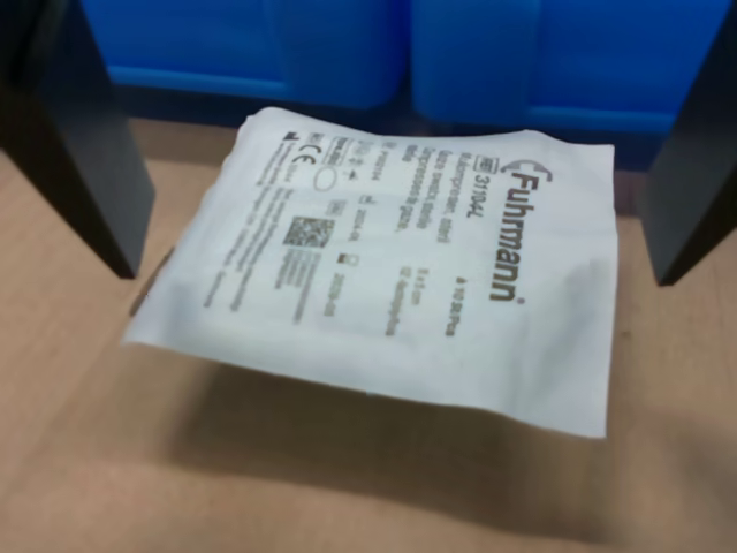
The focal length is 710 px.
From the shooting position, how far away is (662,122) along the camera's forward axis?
0.179 metres

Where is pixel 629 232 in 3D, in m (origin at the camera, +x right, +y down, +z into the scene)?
(0.065, -0.011, 0.180)

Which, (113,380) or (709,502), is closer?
(709,502)

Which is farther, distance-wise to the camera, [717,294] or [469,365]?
[717,294]

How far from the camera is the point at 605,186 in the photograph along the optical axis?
0.146 m

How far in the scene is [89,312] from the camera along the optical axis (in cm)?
16.8

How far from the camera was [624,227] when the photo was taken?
182mm

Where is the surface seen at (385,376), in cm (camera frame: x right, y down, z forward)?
(0.2, 1.7, 11.6)

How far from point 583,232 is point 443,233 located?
26 mm

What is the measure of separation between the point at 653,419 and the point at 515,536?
38 millimetres

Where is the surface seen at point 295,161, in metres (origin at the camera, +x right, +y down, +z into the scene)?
(-0.016, -0.024, 0.152)

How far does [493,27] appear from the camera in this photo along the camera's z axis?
0.166 meters

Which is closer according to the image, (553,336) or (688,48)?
(553,336)

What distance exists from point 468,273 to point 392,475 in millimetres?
40

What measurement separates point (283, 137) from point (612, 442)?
9.3 centimetres

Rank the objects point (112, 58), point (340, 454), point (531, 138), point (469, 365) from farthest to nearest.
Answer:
point (112, 58), point (531, 138), point (340, 454), point (469, 365)

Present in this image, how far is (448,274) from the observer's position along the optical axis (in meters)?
0.128

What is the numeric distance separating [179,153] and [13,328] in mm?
74

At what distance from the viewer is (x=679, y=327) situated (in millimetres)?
157

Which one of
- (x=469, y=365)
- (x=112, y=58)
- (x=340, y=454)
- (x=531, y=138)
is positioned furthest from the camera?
(x=112, y=58)

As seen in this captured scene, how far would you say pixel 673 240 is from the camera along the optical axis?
0.356 feet

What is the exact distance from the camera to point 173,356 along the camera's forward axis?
157mm
